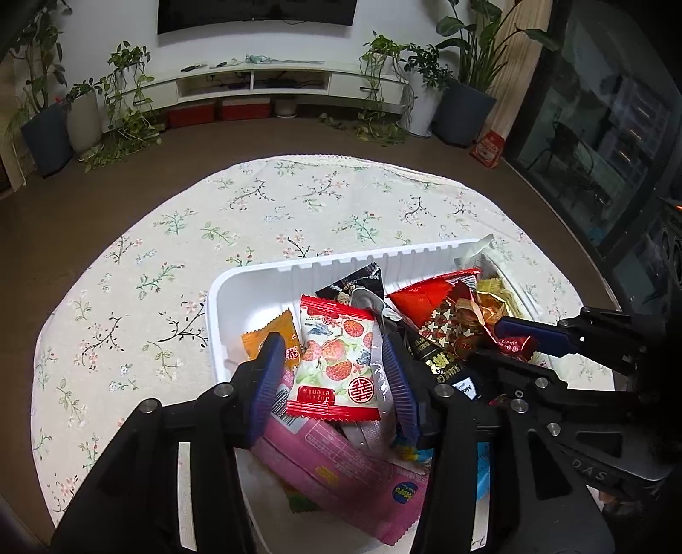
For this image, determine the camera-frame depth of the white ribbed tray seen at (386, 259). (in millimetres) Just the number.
211
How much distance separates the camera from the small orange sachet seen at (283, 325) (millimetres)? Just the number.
155
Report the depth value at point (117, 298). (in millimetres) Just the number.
176
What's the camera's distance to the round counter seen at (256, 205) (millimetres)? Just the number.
269
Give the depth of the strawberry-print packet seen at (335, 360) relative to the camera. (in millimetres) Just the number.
123
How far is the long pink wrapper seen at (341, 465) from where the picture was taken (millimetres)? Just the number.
97
